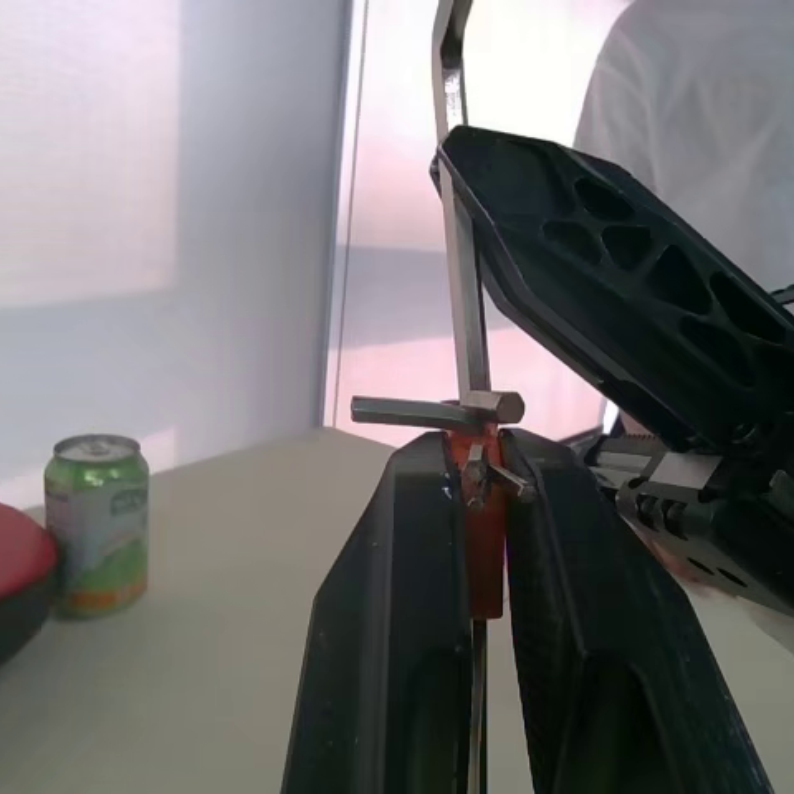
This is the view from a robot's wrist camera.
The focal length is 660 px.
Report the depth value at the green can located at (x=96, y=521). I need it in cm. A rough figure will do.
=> Somewhere near 43 cm.
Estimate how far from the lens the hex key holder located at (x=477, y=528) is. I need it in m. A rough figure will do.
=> Somewhere near 0.09 m.
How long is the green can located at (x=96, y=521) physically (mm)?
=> 125 mm end to end.
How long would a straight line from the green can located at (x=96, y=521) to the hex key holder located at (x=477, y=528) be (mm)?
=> About 418 mm apart.
